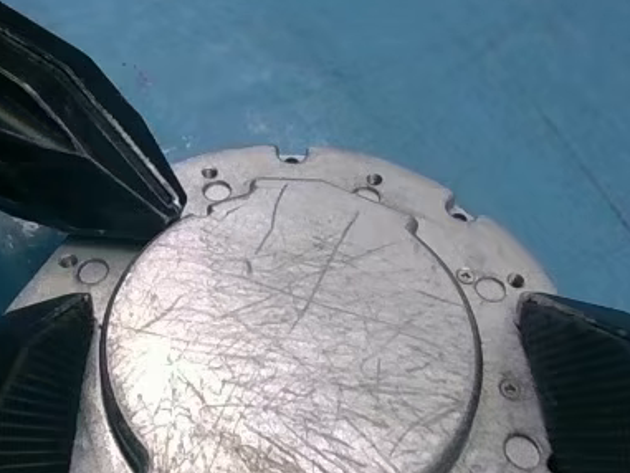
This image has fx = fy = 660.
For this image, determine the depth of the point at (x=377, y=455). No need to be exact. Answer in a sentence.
From where the picture was taken, the point at (x=377, y=455) is about 8 cm away.
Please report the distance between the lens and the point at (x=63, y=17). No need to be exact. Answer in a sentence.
Measured from the camera, the point at (x=63, y=17) is 19 cm away.
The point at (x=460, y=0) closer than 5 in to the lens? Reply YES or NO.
NO.
